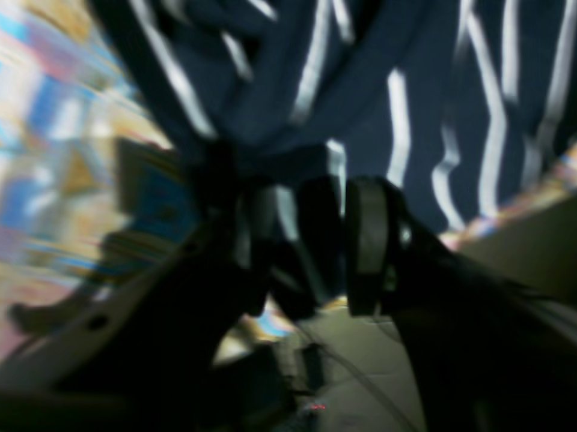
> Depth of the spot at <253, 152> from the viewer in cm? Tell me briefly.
Looks like 14.5 cm.
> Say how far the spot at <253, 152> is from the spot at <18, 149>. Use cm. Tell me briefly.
Somewhere around 8.6 cm.
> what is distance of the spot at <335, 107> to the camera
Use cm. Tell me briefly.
14.6 cm.
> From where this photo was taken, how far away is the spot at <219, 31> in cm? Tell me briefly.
About 13.5 cm from the camera.
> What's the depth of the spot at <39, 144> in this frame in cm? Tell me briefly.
I'd estimate 13.2 cm.
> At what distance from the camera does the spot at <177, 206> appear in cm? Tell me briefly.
The spot at <177, 206> sits about 15.3 cm away.
